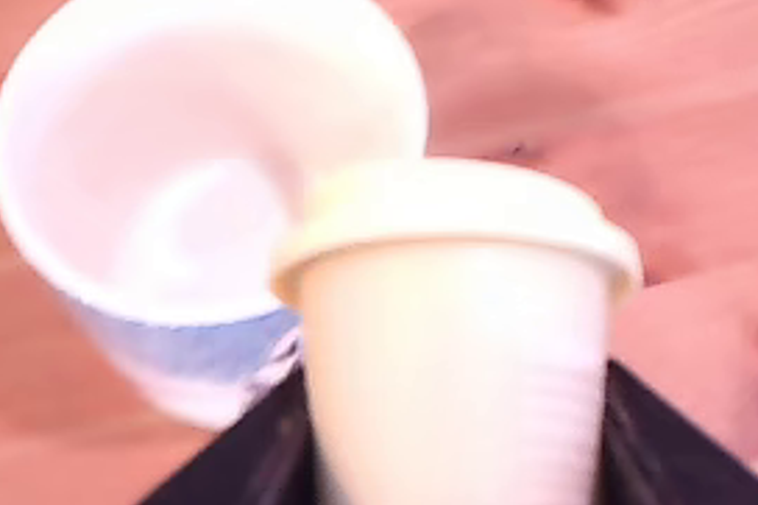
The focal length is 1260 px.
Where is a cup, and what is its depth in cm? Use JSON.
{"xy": [165, 121], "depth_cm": 29.8}
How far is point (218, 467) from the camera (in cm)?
10.7
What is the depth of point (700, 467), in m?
0.104
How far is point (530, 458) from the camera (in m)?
0.107
